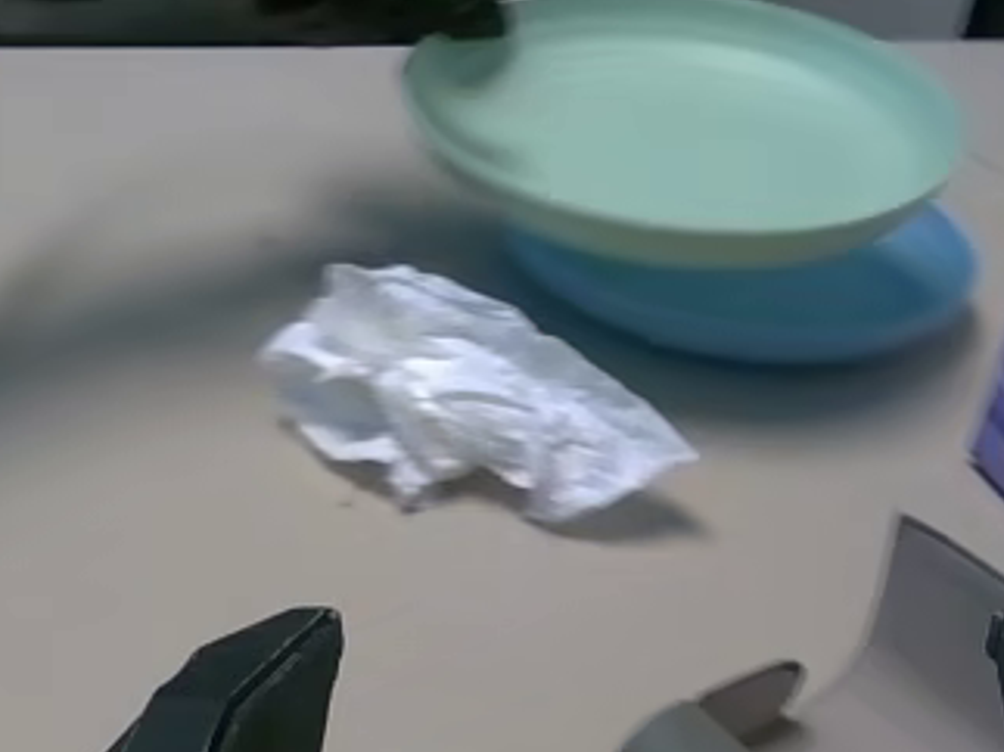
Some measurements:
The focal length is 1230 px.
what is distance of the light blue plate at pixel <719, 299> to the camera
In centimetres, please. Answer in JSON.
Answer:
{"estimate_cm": 43.2}
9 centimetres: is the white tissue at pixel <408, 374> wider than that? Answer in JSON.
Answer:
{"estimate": false}
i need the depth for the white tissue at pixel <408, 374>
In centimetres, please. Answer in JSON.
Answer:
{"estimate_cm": 33.9}
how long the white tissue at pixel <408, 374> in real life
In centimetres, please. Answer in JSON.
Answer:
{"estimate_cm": 10.0}
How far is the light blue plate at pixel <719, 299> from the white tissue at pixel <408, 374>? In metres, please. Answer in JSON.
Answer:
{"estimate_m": 0.142}
